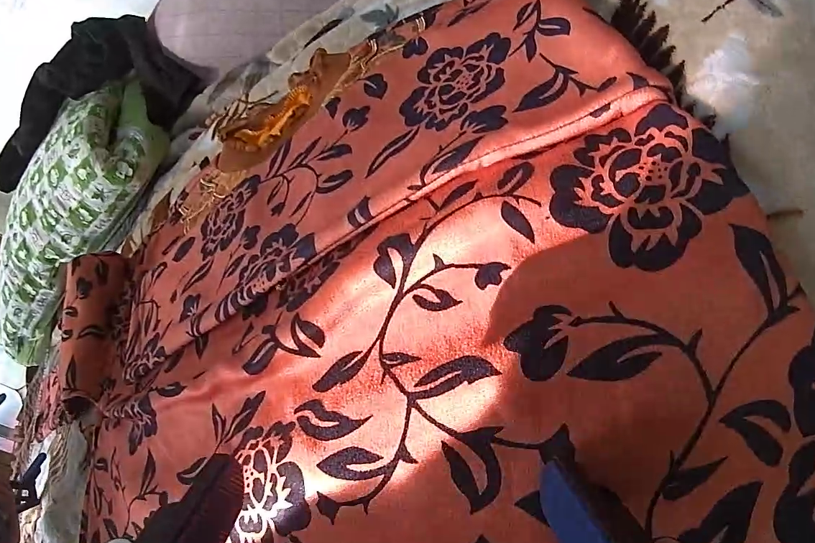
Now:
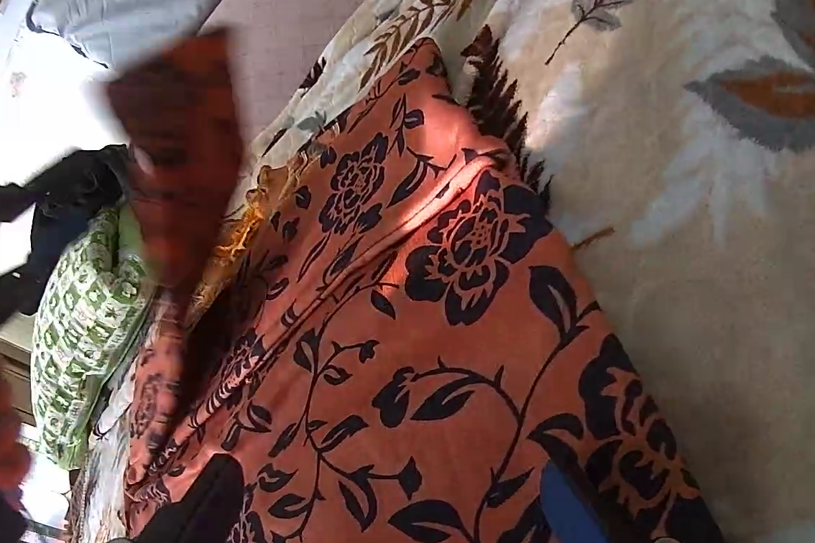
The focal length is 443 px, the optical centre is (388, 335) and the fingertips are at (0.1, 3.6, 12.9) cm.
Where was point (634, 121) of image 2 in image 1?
out of view
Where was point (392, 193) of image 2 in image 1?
[520, 98]
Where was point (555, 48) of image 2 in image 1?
[713, 10]
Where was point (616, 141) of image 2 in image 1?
[799, 124]
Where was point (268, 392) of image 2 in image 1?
[324, 306]
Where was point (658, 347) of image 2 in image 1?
out of view
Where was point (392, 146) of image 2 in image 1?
[516, 49]
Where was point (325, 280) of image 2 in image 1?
[424, 178]
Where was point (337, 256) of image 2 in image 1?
[441, 154]
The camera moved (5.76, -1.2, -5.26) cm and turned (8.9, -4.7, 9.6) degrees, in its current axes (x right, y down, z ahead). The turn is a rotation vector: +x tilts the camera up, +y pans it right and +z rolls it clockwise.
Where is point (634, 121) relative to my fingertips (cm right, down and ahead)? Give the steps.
In image 1: out of view, so can't triangulate
Estimated depth: about 14.7 cm
Right of the camera: about 10.2 cm
Down from the camera: about -8.8 cm
Offset = (right, down, depth) - fingertips = (10.2, -8.8, 14.7) - (0.1, 3.6, 12.9) = (10.1, -12.4, 1.8) cm
Is that point where the fingertips would close? no
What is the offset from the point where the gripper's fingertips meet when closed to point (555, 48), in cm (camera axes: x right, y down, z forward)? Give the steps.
In image 1: (713, 10)
Lens distortion: too large to triangulate
Estimated depth: about 20.2 cm
Right of the camera: about 9.6 cm
Down from the camera: about -16.5 cm
Offset = (right, down, depth) - fingertips = (9.6, -16.5, 20.2) - (0.1, 3.6, 12.9) = (9.5, -20.1, 7.3) cm
Is that point where the fingertips would close? no
